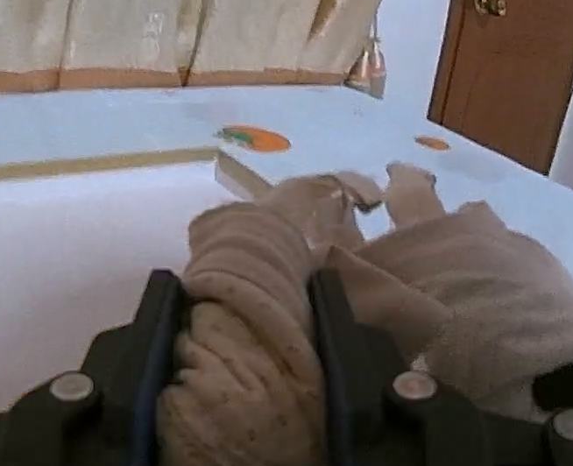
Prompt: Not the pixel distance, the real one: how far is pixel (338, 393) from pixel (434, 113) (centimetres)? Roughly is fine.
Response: 122 centimetres

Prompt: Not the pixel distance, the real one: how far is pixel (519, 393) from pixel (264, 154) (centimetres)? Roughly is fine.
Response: 44 centimetres

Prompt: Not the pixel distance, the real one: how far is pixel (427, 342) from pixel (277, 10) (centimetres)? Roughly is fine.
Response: 70 centimetres

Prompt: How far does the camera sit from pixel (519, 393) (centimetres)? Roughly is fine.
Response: 15 centimetres

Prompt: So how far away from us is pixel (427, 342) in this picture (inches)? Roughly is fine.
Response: 6 inches

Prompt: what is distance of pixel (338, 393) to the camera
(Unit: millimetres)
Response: 86 millimetres

